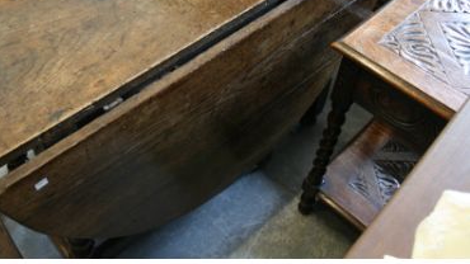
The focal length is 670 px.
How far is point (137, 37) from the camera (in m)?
1.656
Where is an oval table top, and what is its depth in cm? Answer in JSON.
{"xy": [120, 17], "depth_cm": 170.7}
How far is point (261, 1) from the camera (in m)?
1.751
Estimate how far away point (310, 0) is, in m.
1.818
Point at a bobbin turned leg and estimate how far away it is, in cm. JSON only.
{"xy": [329, 133], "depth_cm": 190.4}
